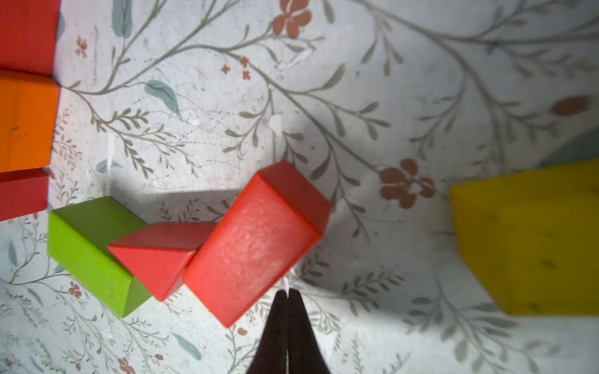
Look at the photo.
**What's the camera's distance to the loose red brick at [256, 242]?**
It's 7.3 centimeters away.

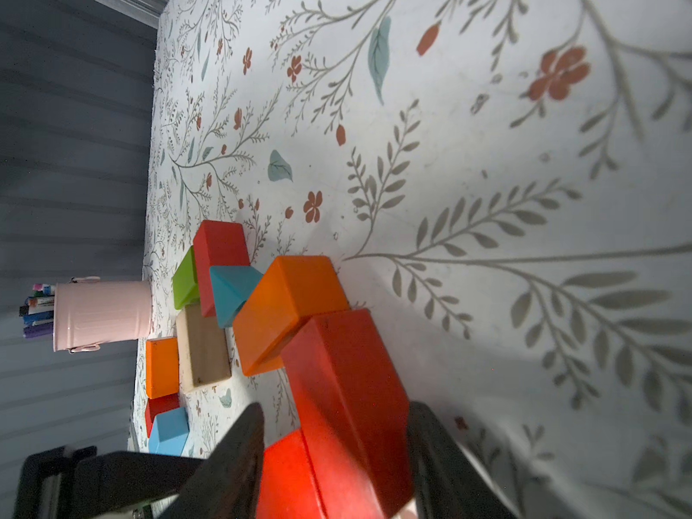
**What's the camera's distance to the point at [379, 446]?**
It's 9.2 centimeters away.

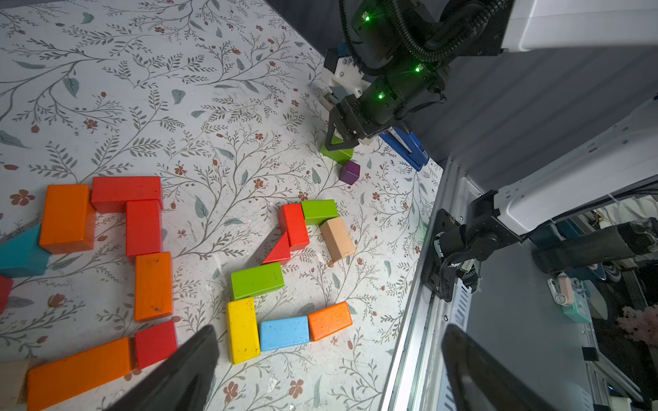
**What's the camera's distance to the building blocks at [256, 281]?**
It's 27.6 centimeters away.

